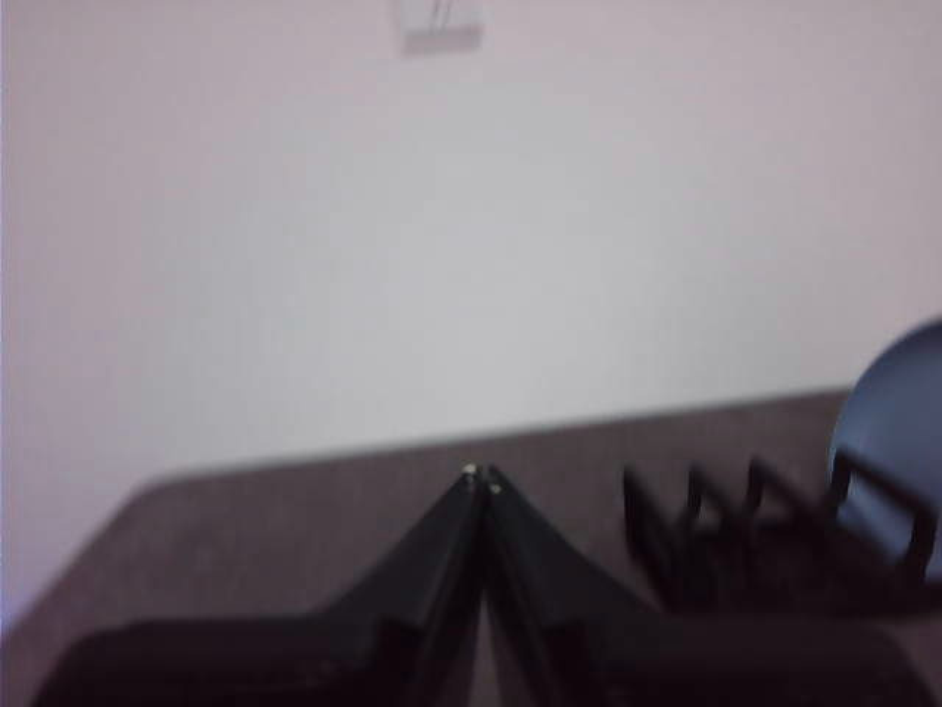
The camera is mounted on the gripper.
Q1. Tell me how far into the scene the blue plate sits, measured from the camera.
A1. 21.6 inches

